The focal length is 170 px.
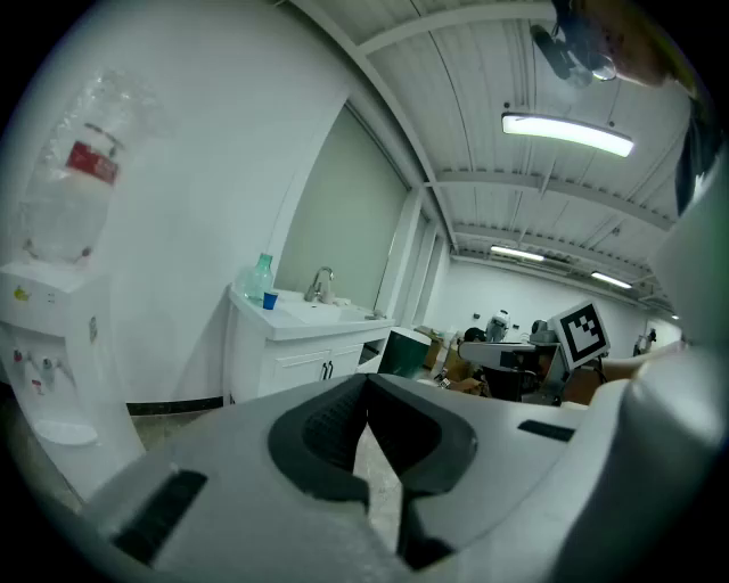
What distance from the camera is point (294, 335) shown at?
0.559m

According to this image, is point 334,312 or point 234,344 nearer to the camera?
point 234,344

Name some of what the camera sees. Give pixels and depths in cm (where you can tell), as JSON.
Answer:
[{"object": "desk", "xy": [309, 325], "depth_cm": 61.9}, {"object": "cup", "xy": [270, 302], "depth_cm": 73.0}, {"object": "bottle", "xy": [260, 276], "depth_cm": 77.4}, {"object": "faucet", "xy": [319, 278]}]

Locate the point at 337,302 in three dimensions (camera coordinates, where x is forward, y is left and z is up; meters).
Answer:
(1.377, 0.217, -0.108)

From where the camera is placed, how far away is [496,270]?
408.2 centimetres

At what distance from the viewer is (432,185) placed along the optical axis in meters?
2.303

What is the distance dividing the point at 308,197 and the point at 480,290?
477.7 centimetres

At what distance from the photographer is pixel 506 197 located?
210.4cm

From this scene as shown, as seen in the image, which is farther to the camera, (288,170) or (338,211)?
(338,211)

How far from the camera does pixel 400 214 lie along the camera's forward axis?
2372mm

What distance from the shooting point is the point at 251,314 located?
22.94 inches

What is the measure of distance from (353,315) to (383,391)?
1233mm

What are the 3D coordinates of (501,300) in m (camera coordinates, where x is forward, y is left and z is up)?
(3.943, -3.723, -0.299)

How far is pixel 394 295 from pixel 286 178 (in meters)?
1.907

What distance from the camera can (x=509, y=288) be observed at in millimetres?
3870

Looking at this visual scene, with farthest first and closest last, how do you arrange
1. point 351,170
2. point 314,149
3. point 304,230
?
1. point 351,170
2. point 304,230
3. point 314,149

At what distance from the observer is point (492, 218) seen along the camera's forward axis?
2.811 metres

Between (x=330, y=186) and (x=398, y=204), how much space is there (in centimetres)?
126.6
